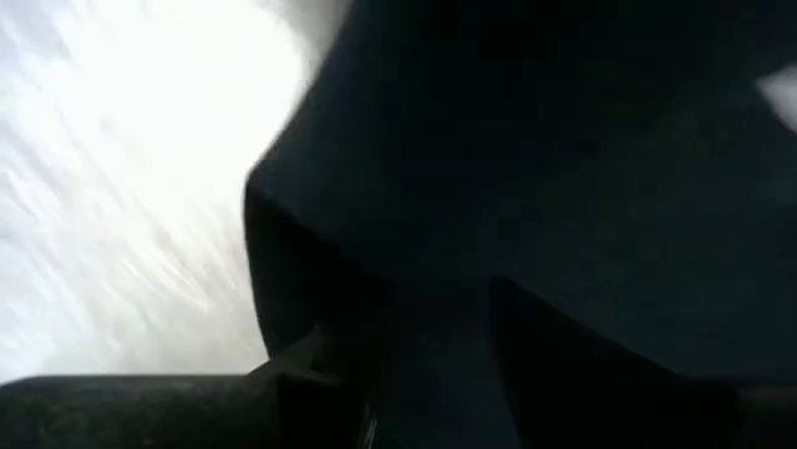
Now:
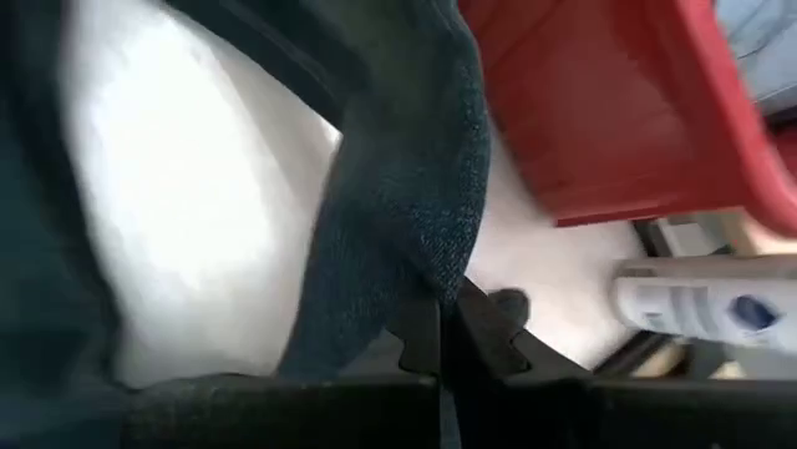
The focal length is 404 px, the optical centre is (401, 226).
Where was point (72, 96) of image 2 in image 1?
out of view
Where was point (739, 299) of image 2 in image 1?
out of view
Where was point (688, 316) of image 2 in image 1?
out of view
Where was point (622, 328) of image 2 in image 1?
out of view
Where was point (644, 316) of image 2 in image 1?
out of view
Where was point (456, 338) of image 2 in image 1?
on the gripper
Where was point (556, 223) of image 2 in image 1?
out of view
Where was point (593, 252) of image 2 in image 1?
out of view
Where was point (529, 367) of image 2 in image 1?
on the gripper
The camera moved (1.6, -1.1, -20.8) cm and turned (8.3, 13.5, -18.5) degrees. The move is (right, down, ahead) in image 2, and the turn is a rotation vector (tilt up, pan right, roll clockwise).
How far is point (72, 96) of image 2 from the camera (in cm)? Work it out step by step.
Match in image 1: out of view, so can't triangulate
Depth ≈ 29.1 cm
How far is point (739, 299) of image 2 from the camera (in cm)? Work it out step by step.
Match in image 1: out of view, so can't triangulate
Depth ≈ 29.6 cm
